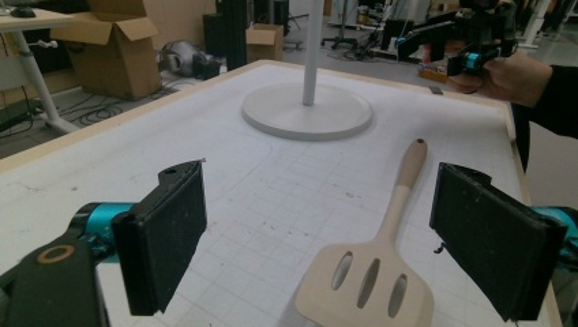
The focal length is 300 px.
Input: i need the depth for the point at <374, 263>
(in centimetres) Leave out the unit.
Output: 22.3
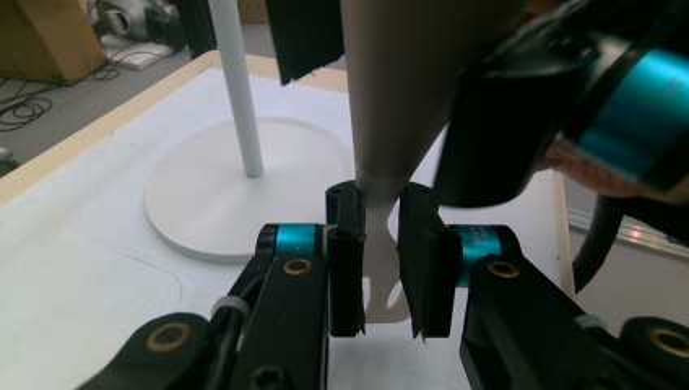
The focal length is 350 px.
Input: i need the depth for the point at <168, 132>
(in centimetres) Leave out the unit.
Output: 42.4
